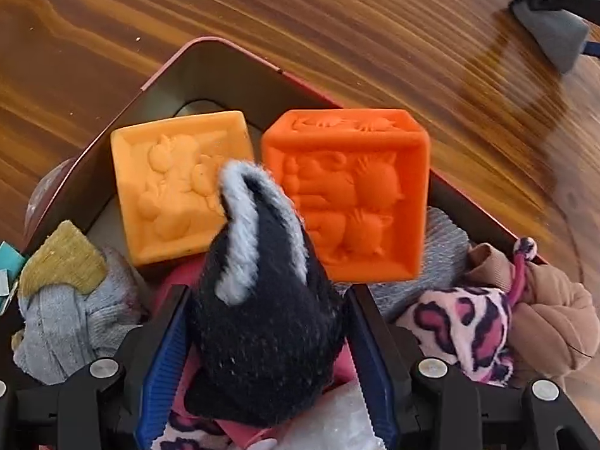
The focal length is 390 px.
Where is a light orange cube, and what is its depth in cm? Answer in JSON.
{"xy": [168, 163], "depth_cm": 13.2}
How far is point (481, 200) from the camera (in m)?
0.224
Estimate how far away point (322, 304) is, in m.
0.092
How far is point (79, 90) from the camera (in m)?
0.188
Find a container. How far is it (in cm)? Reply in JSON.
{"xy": [209, 75], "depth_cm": 17.2}
